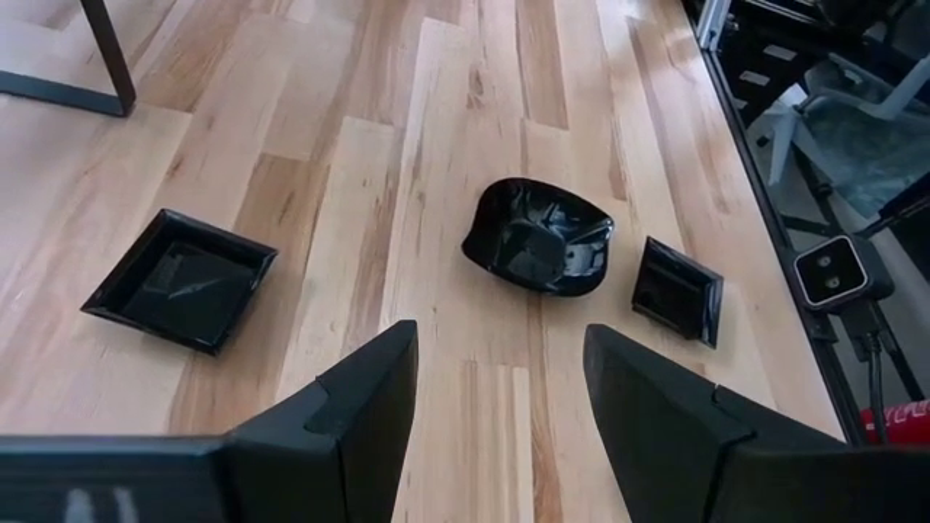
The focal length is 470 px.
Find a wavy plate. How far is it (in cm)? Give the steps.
Pixel: (538, 236)
Endpoints: (475, 212), (607, 263)
Span in pixels = sqrt((607 - 475)^2 + (263 - 212)^2) = 142 px
Actual span ≈ 8.8 cm
Depth = focal length * actual span / span in pixels = 470 * 8.8 / 142 = 29.1 cm
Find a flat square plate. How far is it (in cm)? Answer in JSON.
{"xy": [182, 276], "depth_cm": 23.5}
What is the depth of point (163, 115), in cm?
28.5
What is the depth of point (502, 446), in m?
0.24
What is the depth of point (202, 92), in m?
0.30
